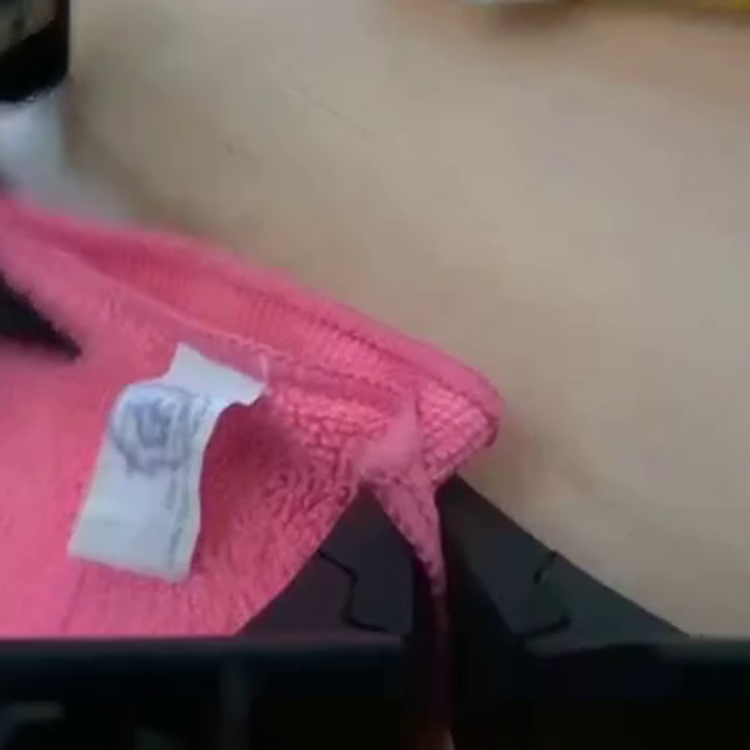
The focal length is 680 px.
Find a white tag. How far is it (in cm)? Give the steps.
Location: (161, 478)
Endpoints: (118, 567), (204, 357)
Apparent size = √((204 − 118)² + (567 − 357)²) = 227 px
Real size ≈ 4.3 cm
Distance from the camera = focal length × real size / apparent size = 680 × 4.3 / 227 = 12.9 cm
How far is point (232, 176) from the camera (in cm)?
16.4
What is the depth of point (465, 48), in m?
0.15
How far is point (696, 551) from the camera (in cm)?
9.2
